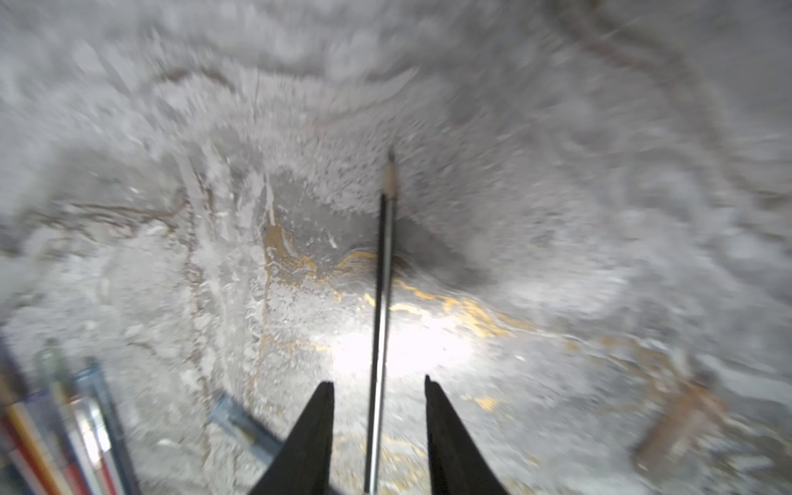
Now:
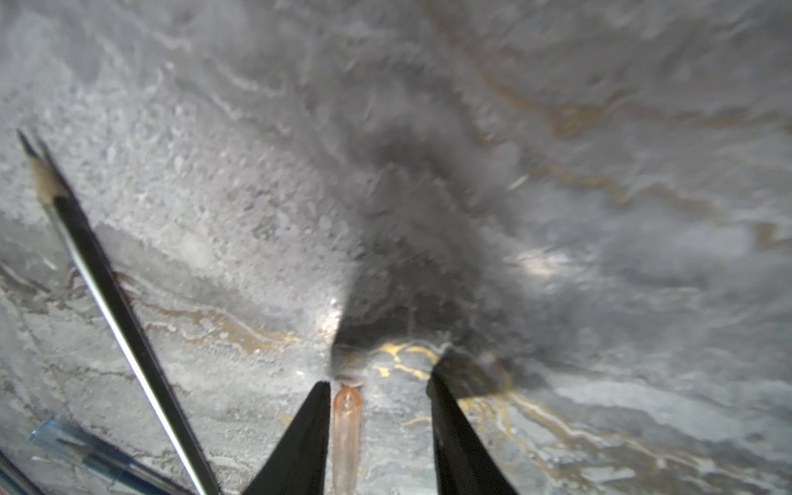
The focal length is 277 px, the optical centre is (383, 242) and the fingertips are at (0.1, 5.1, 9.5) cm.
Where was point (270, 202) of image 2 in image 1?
[555, 220]
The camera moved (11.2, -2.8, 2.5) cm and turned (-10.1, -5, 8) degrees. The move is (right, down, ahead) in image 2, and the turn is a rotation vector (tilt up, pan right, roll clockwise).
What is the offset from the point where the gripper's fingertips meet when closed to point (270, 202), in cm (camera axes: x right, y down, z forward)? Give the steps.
Same point in image 1: (555, 220)
Lens distortion: small
With the camera's turn undone = (555, 220) rotated by (10.1, 5, -8) degrees = (589, 138)
Parallax in x = 589 - 270 = 319 px
Pixels from centre = 589 - 383 = 206 px
Depth = (focal length * move right - pixels from centre * move ahead) / parallax = (277 * 11.2 - 206 * 2.5) / 319 = (3102.4 - 515) / 319 = 2587.4 / 319 = 8.1 cm
Right of the camera = (x - centre x) * depth / focal length = (270 - 383) * 8.1 / 277 = -3.3 cm
Down from the camera = (y - centre y) * depth / focal length = (202 - 242) * 8.1 / 277 = -1.2 cm
From the fingertips = (right, down, depth) - fingertips = (-3.3, -1.2, 8.1) - (0.1, 5.1, 9.5) = (-3.4, -6.3, -1.4) cm
Between the fingers? no
